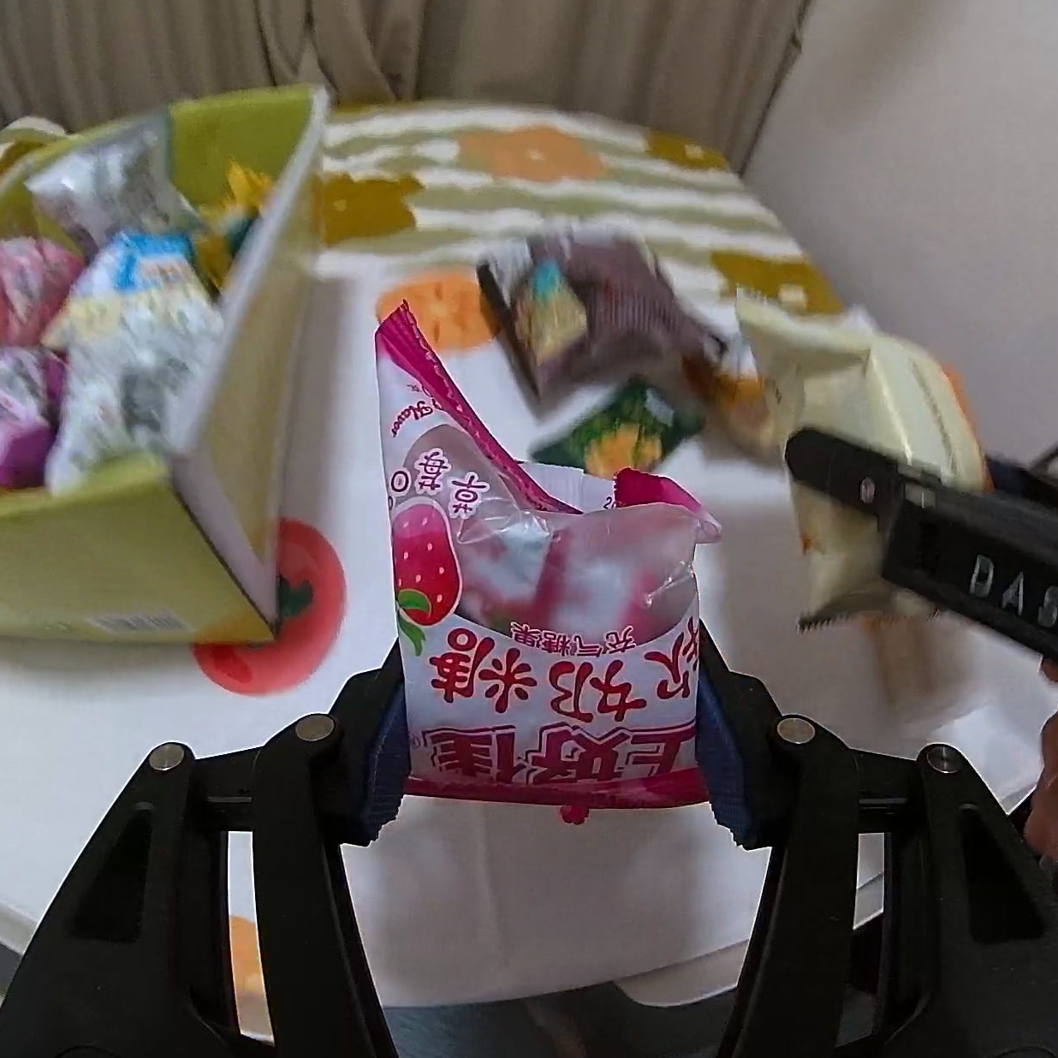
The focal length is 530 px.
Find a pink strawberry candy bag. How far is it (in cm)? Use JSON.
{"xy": [545, 587], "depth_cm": 9.1}
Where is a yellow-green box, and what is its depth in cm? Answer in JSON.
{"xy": [155, 549], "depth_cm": 11.8}
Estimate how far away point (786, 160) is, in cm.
100.2
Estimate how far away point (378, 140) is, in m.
0.784
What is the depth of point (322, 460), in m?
0.240
